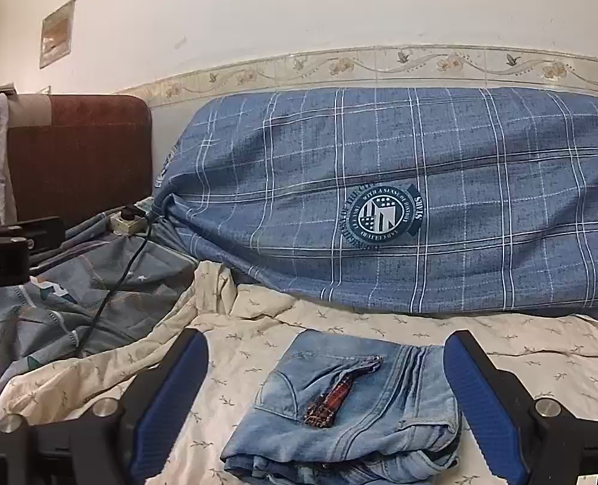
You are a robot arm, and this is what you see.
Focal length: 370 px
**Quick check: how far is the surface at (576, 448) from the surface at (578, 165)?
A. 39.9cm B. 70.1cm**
B

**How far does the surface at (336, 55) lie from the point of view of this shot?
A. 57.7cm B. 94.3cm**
B

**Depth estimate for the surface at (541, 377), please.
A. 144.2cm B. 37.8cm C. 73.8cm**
B

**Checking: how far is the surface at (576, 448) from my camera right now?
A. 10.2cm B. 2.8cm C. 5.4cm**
C

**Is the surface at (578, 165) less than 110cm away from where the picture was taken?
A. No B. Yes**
B

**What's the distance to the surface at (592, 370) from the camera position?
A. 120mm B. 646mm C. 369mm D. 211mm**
C

